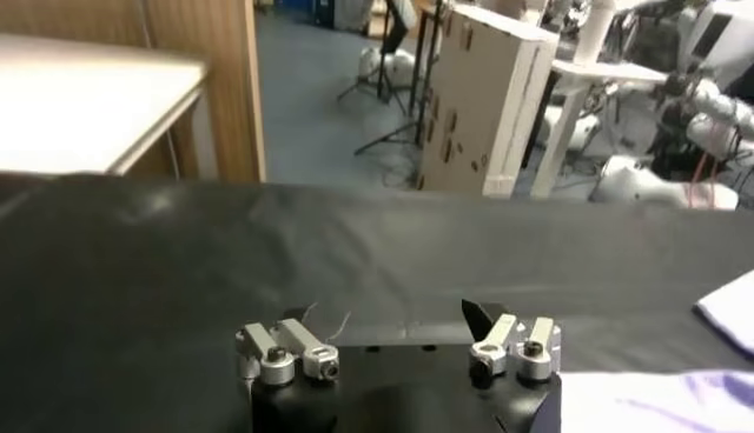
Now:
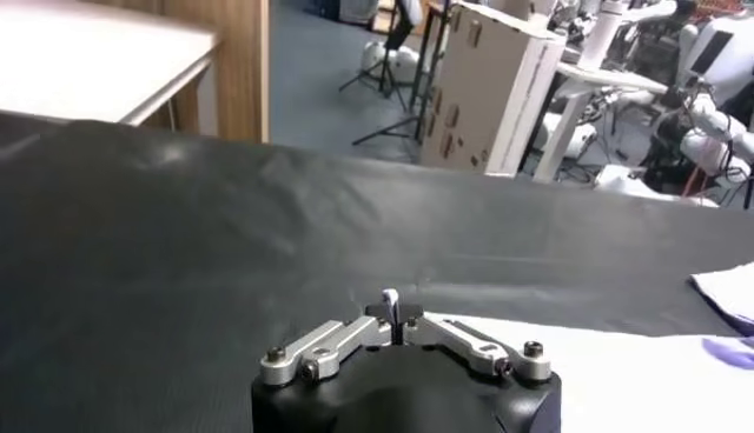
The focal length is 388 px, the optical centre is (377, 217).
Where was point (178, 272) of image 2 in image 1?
[164, 335]
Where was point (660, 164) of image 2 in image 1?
[667, 151]
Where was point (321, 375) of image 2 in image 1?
moved
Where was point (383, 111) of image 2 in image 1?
[383, 117]
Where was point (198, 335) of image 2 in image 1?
[183, 406]
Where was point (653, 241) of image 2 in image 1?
[655, 255]
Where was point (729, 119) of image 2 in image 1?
[735, 102]
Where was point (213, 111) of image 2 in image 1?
[209, 137]
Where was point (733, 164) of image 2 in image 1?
[742, 147]
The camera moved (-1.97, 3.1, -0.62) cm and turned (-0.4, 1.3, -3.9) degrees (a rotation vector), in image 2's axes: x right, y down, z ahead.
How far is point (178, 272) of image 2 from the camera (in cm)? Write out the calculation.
In image 1: (164, 335)
Lens distortion: small
Corrected for the turn = (164, 335) rotated by (0.4, -1.3, 3.9) degrees = (145, 318)
Shift in y = 318 - 272 = 46 px
Pixels from centre = 318 - 217 = 101 px
Depth = (focal length * move down - pixels from centre * move ahead) / shift = (388 * 3.1 - 101 * (-0.62)) / 46 = (1202.8 - (-62.62)) / 46 = 1265.42 / 46 = 27.5 cm
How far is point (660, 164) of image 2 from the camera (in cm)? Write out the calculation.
In image 1: (667, 151)
Lens distortion: small
Corrected for the turn = (667, 151) rotated by (0.4, -1.3, 3.9) degrees = (658, 169)
Shift in y = 169 - 164 = 5 px, too small to triangulate
Depth ≈ 196.1 cm
